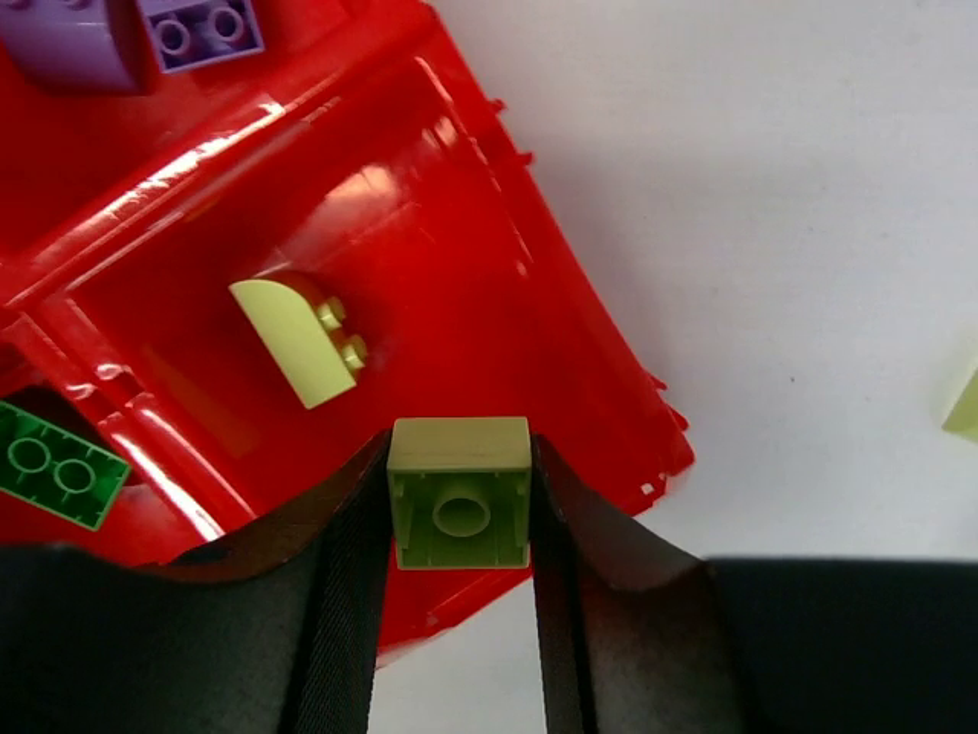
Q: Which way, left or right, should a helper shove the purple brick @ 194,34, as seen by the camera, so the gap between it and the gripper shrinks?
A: right
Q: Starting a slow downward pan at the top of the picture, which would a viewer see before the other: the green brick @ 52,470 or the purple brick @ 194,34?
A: the purple brick
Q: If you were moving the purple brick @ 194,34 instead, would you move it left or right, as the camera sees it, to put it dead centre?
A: right
